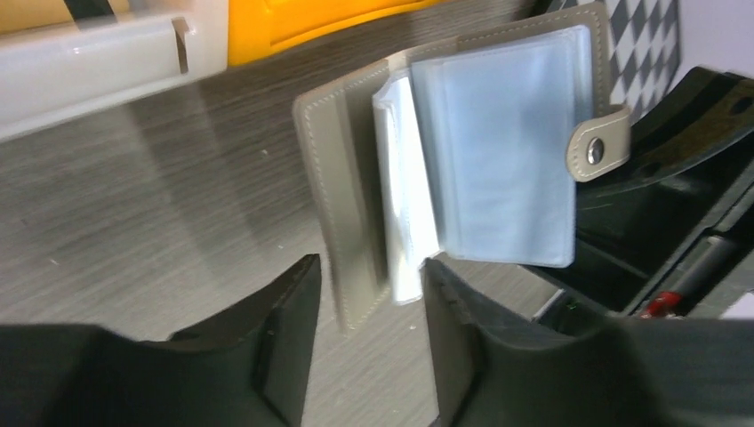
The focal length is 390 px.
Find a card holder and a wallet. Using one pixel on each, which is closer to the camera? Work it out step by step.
Card holder: at (336, 115), depth ~ 12.5 cm
Wallet: at (453, 138), depth ~ 16.3 cm
Depths: 12.5 < 16.3
Closer: card holder
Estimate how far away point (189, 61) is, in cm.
12.7
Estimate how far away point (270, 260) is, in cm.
21.0
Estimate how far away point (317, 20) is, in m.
0.152
